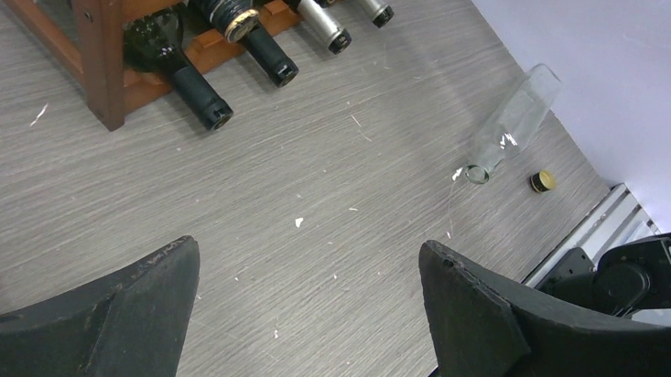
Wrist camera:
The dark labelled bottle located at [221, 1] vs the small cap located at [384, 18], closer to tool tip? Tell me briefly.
The dark labelled bottle is the closer one.
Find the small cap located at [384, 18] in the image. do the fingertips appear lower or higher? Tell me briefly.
The fingertips are lower in the image.
